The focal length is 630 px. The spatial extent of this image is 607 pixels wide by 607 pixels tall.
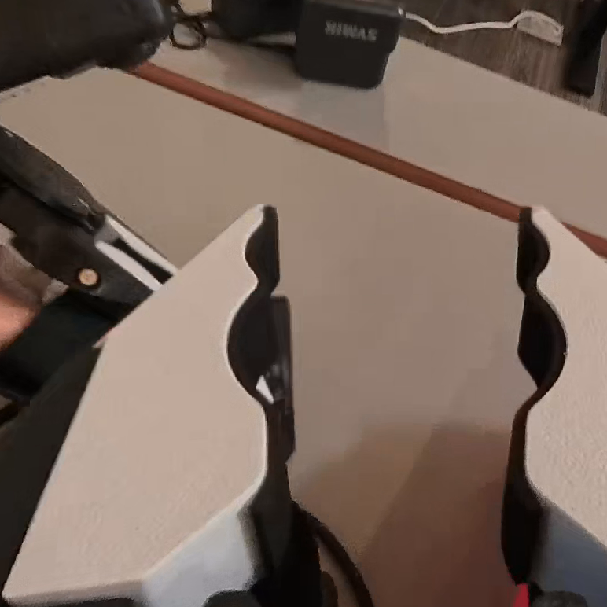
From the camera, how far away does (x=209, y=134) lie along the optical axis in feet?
1.554

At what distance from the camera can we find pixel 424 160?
1.601 feet

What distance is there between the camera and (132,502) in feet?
0.249

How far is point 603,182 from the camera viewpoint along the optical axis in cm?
49.8

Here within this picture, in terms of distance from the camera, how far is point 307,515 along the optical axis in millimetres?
331

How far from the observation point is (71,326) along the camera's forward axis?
0.793 feet
